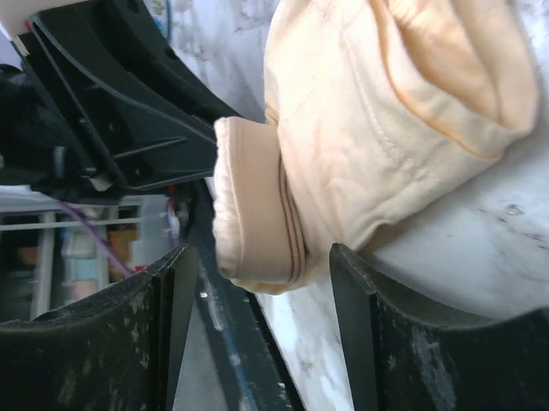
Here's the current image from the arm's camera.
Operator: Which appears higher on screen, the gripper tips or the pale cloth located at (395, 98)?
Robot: the pale cloth located at (395, 98)
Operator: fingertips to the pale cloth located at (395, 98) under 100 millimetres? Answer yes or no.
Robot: yes
